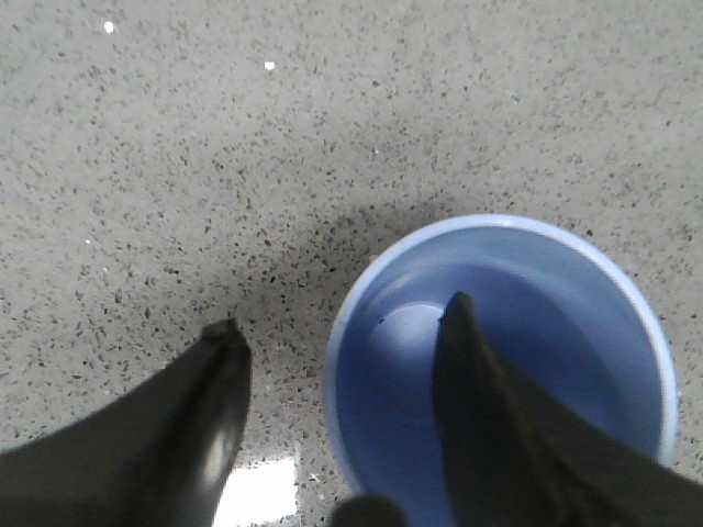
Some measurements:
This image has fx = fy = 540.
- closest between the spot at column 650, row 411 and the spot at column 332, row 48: the spot at column 650, row 411
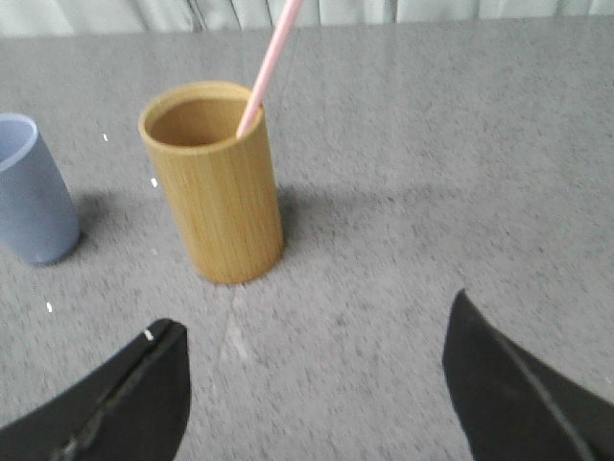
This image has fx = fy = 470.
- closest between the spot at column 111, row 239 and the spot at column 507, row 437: the spot at column 507, row 437
